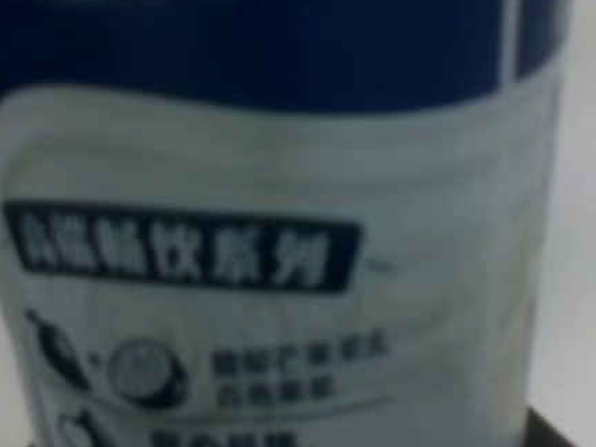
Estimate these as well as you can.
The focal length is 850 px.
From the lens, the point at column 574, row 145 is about 29.6 cm away.
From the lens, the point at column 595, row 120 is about 30.0 cm away.
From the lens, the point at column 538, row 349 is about 27.3 cm away.
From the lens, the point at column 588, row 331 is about 27.5 cm away.
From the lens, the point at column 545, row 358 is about 27.1 cm away.
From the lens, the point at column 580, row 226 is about 28.7 cm away.
